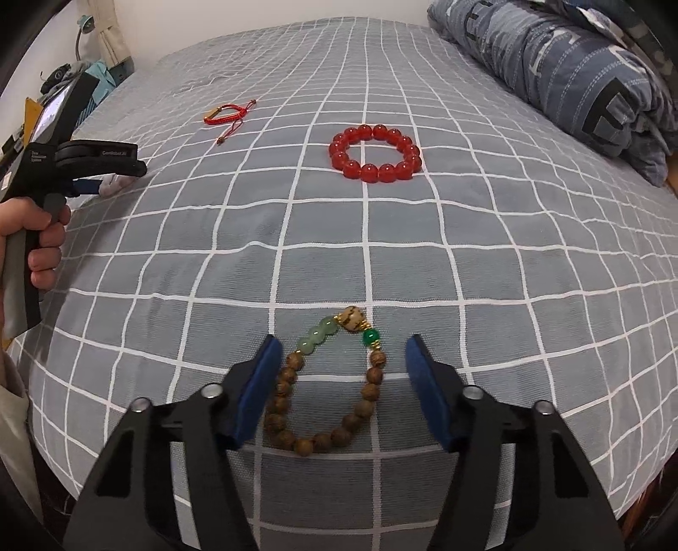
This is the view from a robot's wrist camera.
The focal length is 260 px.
What is the distance between the camera and pixel <250, 281>?
Options: 73 millimetres | 135 millimetres
135 millimetres
Which is closer to the camera if you compare pixel <287, 229> and pixel <528, 372>?
Options: pixel <528, 372> | pixel <287, 229>
pixel <528, 372>
Find the distance between pixel <128, 242> and the camera.
Options: 27 millimetres | 47 millimetres | 150 millimetres | 84 millimetres
150 millimetres
between pixel <141, 365> and pixel <457, 160> which is further from camera
Options: pixel <141, 365> | pixel <457, 160>
pixel <457, 160>
